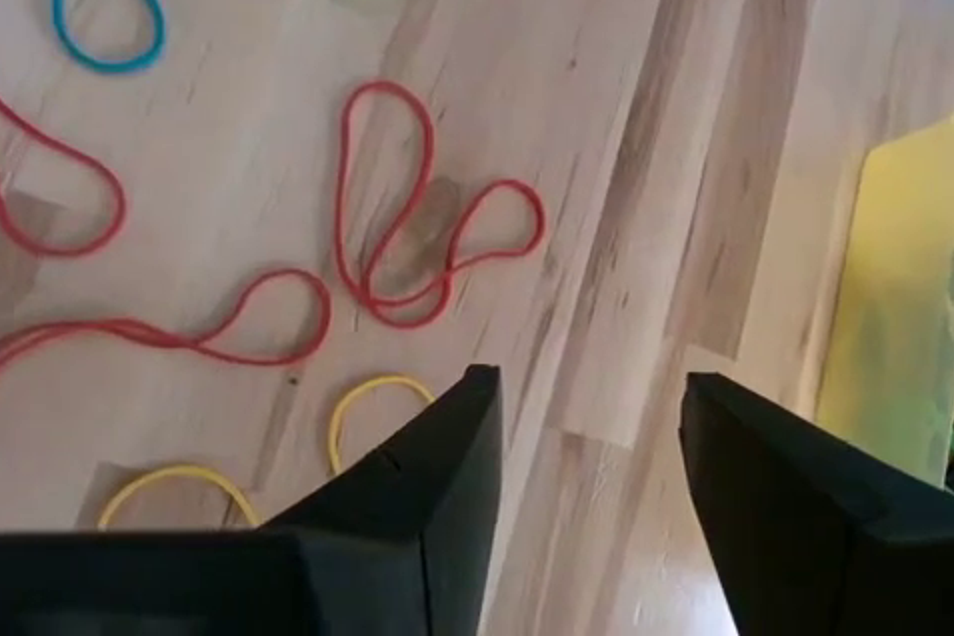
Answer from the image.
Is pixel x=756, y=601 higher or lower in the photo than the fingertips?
lower

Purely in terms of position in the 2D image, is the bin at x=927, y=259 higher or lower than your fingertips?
higher

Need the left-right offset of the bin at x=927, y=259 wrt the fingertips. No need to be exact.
right 16cm

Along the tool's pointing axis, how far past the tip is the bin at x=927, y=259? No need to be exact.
18cm

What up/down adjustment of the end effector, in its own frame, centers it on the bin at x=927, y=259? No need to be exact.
down 4cm

